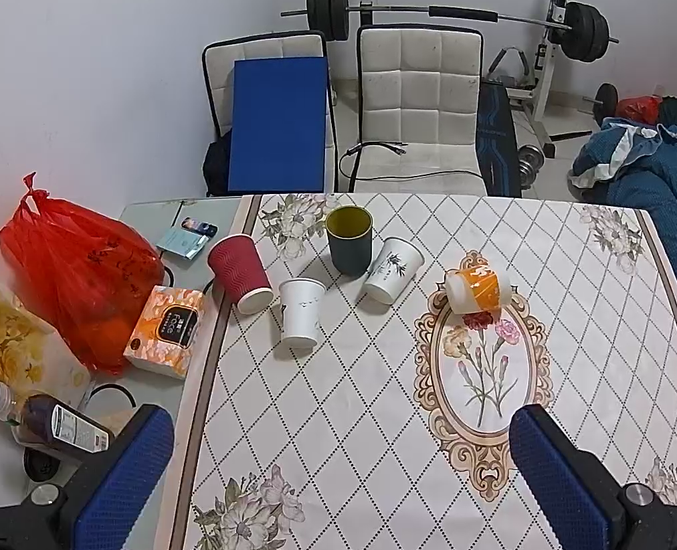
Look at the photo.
Estimate the camera's range to the orange-and-white paper cup seen at (473,291). (in centimetres) Reply in plain English.
=> From where the picture was taken, the orange-and-white paper cup seen at (473,291) is about 56.5 cm away.
What is the distance between the dark green cup seen at (348,239) and the white leaf-print cup seen at (394,271), measured point to point in centimetres? Reply in plain English.
=> The 3D distance between the dark green cup seen at (348,239) and the white leaf-print cup seen at (394,271) comes to 8.3 cm.
camera to the dark green cup seen at (348,239) distance pls
(in centimetres) Reply in plain English.
=> The picture puts the dark green cup seen at (348,239) at a depth of 59.5 cm.
How far does the camera sit from the table seen at (336,434) in centimetres? Reply in plain English.
=> The table seen at (336,434) appears at a camera distance of 52.3 cm.
What is the distance between the camera and the red plastic bag seen at (82,267) in centimetres? Reply in plain English.
=> The z-distance from the camera to the red plastic bag seen at (82,267) is 53.3 cm.
What is the distance between the camera and the plain white cup seen at (300,311) in centimetres? Reply in plain English.
=> The distance between the lens and the plain white cup seen at (300,311) is 57.7 cm.
Find the depth of the bottle seen at (55,421). (in centimetres) Reply in plain English.
=> The bottle seen at (55,421) sits 39.7 cm from the camera.
how about the orange tissue box seen at (168,331), is it farther than 36 cm from the camera
=> Yes.
